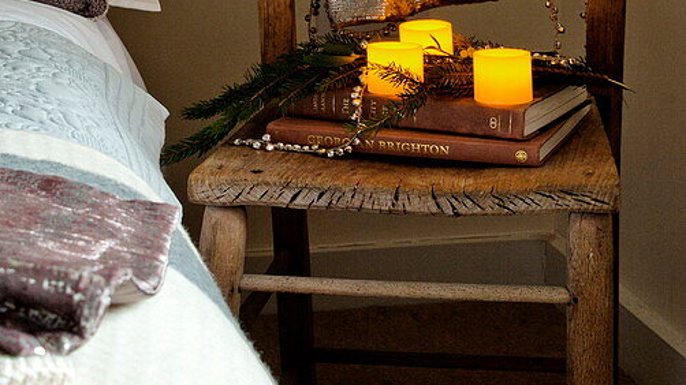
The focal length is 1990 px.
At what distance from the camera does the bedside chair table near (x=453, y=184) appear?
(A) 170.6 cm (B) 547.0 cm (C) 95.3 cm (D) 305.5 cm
A
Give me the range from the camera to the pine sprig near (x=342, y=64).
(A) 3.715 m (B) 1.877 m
B
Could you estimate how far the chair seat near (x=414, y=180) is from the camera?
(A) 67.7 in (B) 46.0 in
A
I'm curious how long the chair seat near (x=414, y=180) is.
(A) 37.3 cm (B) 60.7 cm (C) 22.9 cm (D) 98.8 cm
A
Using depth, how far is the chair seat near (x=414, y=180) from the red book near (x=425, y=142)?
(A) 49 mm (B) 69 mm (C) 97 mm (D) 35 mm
A
